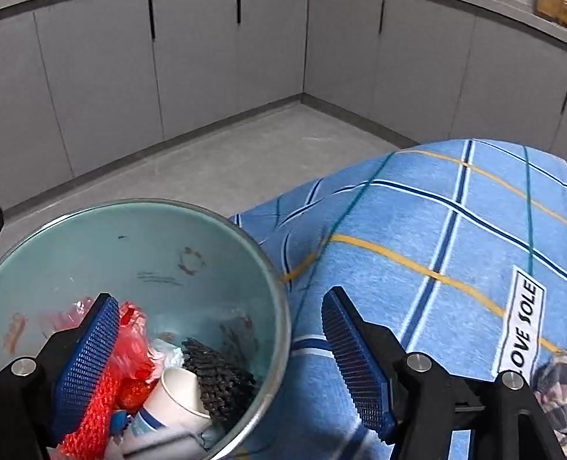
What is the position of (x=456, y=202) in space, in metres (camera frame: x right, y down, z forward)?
(0.145, -0.020, 0.268)

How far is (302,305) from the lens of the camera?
21.1 centimetres

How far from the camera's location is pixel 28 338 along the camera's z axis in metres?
0.229

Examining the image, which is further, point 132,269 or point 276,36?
point 276,36

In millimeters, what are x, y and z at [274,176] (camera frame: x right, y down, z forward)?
(-32, -201, 1343)

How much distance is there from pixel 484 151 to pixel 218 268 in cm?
30.8

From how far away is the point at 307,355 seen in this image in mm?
177

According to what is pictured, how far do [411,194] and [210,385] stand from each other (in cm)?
22.7

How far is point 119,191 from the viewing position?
119.6 centimetres

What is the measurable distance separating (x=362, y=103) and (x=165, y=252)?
4.931 ft

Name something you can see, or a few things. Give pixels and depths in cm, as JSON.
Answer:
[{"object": "blue checked tablecloth", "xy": [480, 230], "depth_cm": 25.0}]

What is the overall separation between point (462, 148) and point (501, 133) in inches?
43.56

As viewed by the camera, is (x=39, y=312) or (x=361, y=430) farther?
(x=39, y=312)

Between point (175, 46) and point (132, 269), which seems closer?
point (132, 269)

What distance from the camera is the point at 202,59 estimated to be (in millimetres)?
1238

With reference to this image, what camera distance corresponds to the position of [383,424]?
7.1cm

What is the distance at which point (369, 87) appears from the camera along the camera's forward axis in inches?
59.55

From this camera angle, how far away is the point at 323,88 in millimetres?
1696
